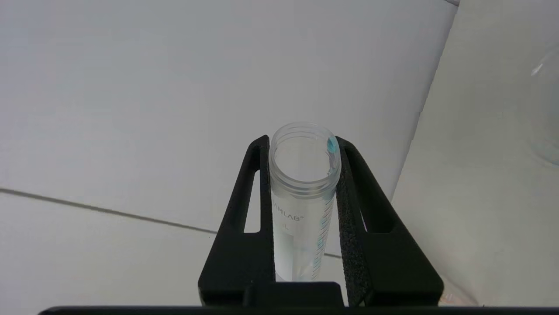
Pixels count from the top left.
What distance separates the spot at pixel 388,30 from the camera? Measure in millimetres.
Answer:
380 mm or so.
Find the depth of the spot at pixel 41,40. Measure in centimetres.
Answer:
The camera is 30.5 cm from the spot at pixel 41,40.
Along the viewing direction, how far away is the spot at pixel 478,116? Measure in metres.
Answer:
I'd say 0.332 m.
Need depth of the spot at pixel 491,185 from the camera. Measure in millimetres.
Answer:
291 mm.
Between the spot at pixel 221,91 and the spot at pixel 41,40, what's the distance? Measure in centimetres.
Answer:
Close to 19.8 cm.
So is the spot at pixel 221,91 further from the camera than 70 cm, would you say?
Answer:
No
